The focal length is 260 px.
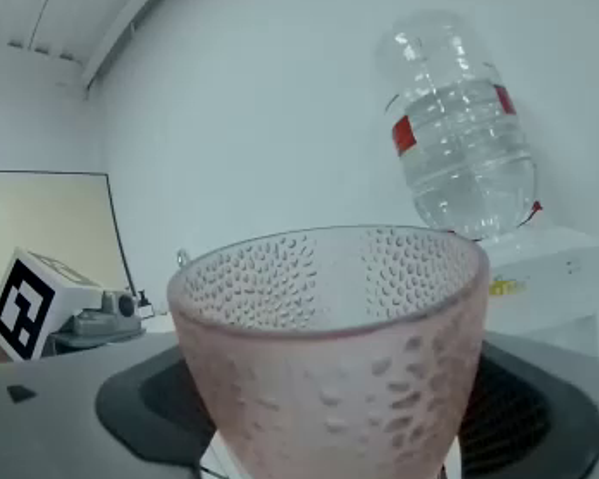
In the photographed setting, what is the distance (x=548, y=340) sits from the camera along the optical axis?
275 mm

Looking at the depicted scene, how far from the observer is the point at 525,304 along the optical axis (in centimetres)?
28.2

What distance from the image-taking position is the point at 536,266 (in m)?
0.269

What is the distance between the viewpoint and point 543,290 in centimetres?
26.6

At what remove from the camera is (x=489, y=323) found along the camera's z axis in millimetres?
313

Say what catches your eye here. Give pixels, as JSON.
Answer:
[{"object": "frosted pink cup", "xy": [327, 376]}]

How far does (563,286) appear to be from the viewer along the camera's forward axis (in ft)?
0.817

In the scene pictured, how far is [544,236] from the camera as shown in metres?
0.306
